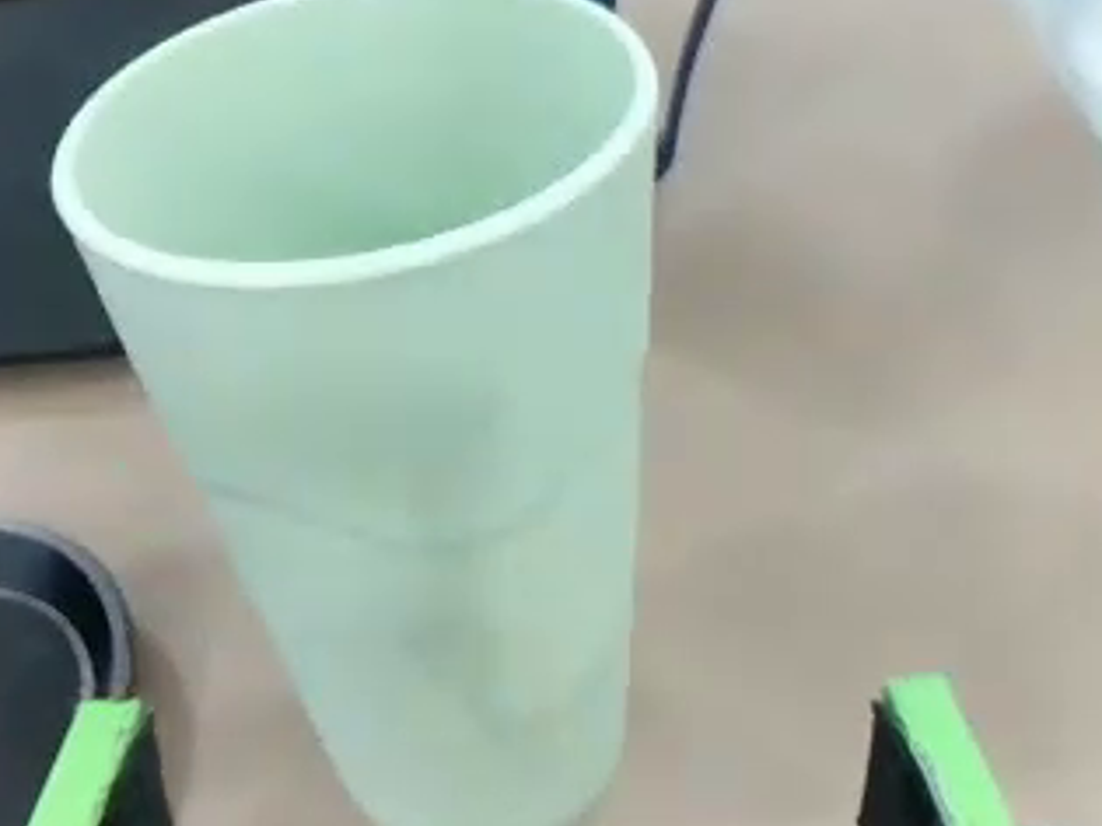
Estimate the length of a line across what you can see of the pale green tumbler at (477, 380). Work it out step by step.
True span: about 7.3 cm
Endpoints: (212, 509), (650, 297)
Span in pixels = sqrt((650 - 212)^2 + (509 - 297)^2) = 487 px
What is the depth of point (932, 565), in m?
0.303
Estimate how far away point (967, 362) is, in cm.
35.7
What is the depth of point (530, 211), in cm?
15.1
